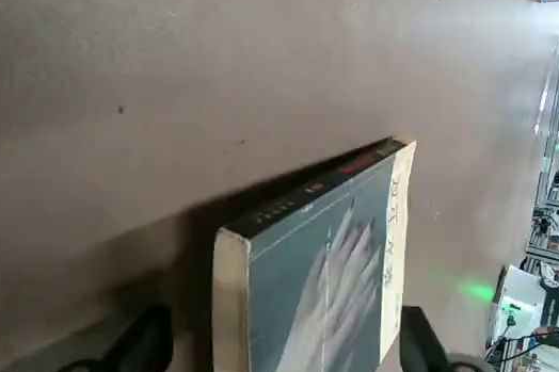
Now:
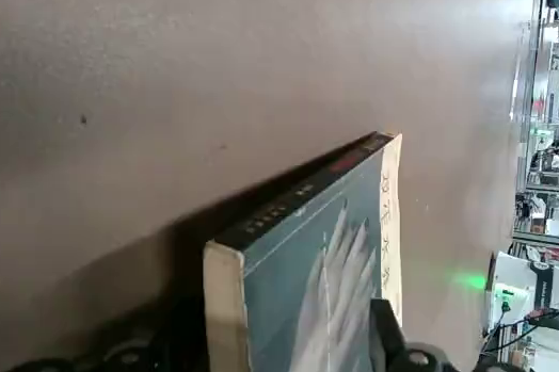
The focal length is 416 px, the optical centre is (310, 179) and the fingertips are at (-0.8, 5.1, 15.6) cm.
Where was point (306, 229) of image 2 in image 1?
[312, 224]
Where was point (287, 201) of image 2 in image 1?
[296, 198]
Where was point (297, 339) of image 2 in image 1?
[293, 325]
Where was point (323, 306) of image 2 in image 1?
[322, 297]
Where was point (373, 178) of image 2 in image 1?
[383, 182]
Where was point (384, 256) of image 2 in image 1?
[388, 257]
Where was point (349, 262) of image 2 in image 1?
[352, 259]
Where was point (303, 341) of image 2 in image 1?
[299, 328]
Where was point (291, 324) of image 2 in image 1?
[289, 310]
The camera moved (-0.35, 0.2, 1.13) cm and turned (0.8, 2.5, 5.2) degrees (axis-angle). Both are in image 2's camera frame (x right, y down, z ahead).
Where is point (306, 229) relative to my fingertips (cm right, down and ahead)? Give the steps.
In image 1: (312, 224)
Lens distortion: small
With the camera's turn undone = (312, 224) rotated by (-0.8, -2.5, -5.2) degrees = (298, 230)
Parallax in x = 298 - 306 = -8 px, too small to triangulate
Depth by eye ≈ 15.9 cm
Right of the camera = (x - centre x) × depth / focal length = (306 - 310) × 15.9 / 416 = -0.2 cm
Down from the camera = (y - centre y) × depth / focal length = (229 - 179) × 15.9 / 416 = 1.9 cm
From the fingertips = (right, down, depth) - fingertips = (-0.2, 1.9, 15.9) - (-0.8, 5.1, 15.6) = (0.6, -3.2, 0.3) cm
Between the fingers? no
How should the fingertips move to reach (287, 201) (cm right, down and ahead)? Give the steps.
In image 1: (296, 198)
Lens distortion: small
With the camera's turn undone = (296, 198) rotated by (-0.8, -2.5, -5.2) degrees = (280, 206)
Parallax in x = 280 - 287 = -7 px, too small to triangulate
Depth by eye ≈ 15.5 cm
Right of the camera = (x - centre x) × depth / focal length = (287 - 310) × 15.5 / 416 = -0.9 cm
Down from the camera = (y - centre y) × depth / focal length = (201 - 179) × 15.5 / 416 = 0.8 cm
From the fingertips = (right, down, depth) - fingertips = (-0.9, 0.8, 15.5) - (-0.8, 5.1, 15.6) = (-0.1, -4.3, -0.1) cm
Between the fingers? no
